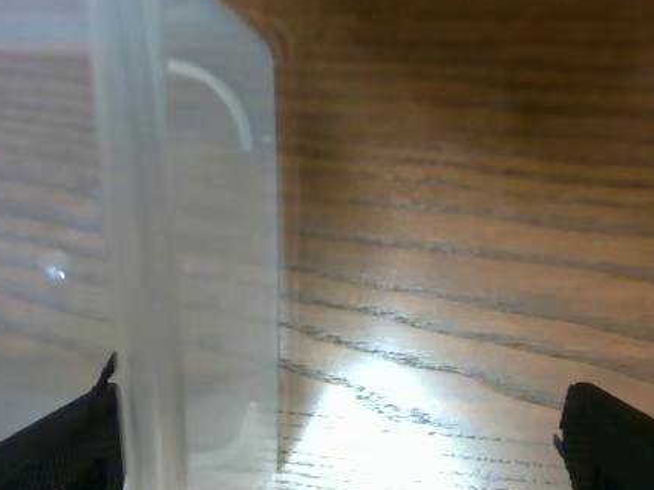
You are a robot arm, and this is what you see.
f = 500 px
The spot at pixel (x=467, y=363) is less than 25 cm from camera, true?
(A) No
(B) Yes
B
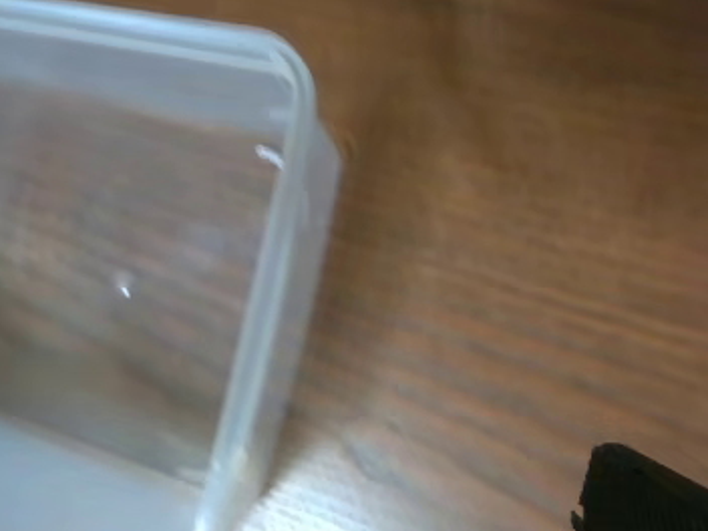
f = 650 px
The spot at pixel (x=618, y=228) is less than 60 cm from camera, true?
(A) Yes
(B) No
A
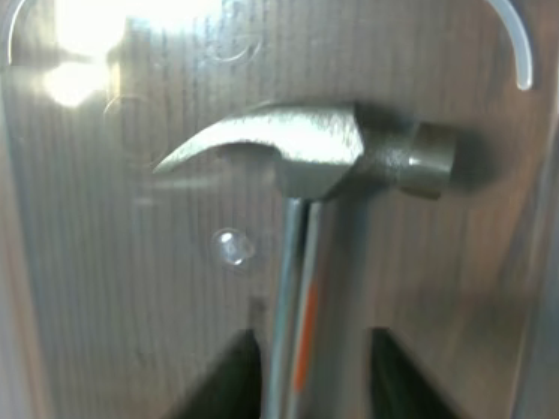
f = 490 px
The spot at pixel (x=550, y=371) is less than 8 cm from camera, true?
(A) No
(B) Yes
A
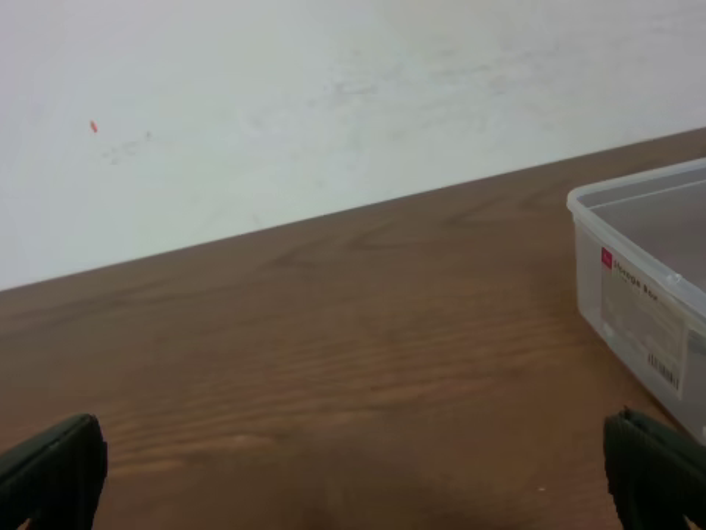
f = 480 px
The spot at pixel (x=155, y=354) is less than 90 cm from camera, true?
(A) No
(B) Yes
B
